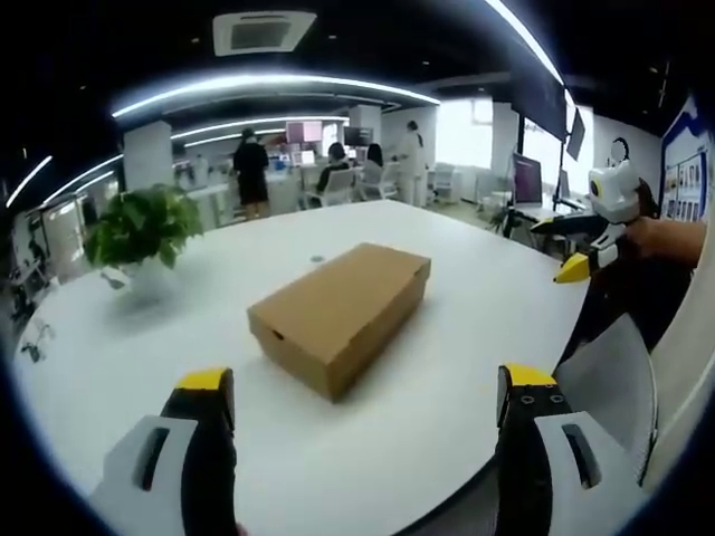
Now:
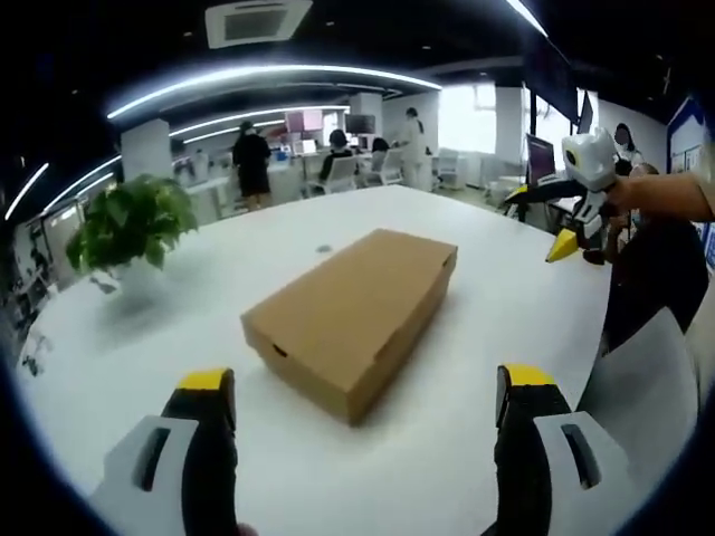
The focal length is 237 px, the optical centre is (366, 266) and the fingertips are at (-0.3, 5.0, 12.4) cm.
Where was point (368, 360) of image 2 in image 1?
[344, 342]
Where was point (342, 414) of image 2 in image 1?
[324, 389]
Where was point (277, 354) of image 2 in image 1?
[275, 338]
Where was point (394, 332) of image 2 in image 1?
[367, 324]
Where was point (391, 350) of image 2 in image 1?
[366, 338]
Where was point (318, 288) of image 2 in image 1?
[310, 290]
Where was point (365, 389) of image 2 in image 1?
[344, 366]
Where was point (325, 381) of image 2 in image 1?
[311, 356]
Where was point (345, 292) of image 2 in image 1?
[331, 293]
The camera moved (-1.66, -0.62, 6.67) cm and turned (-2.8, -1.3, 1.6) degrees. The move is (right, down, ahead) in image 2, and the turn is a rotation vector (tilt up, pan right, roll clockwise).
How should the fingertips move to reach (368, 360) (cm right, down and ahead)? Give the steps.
In image 1: (344, 342)
Lens distortion: small
Without the rotation = (344, 342) rotated by (2.8, 1.3, -1.6) degrees = (352, 330)
Shift in y = 330 − 360 = -30 px
Pixels from centre = 330 − 266 = 64 px
Depth = (focal length × move down − pixels from centre × move ahead) / shift = (237 × (-0.62) − 64 × 6.67) / (-30) = (-146.94 − 426.88) / (-30) = -573.82 / (-30) = 19.1 cm
Right of the camera ≈ 0.1 cm
Down from the camera ≈ 8.0 cm
Offset = (right, down, depth) − fingertips = (0.1, 8.0, 19.1) − (-0.3, 5.0, 12.4) = (0.4, 3.0, 6.7) cm
Would closing now pinch that exact spot? no
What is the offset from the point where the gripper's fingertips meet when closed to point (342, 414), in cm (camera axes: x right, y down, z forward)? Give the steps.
In image 1: (324, 389)
Lens distortion: too large to triangulate
Estimated depth ≈ 19.9 cm
Right of the camera ≈ -2.4 cm
Down from the camera ≈ 14.6 cm
Offset = (right, down, depth) − fingertips = (-2.4, 14.6, 19.9) − (-0.3, 5.0, 12.4) = (-2.1, 9.6, 7.5) cm
Would closing now pinch that exact spot? no
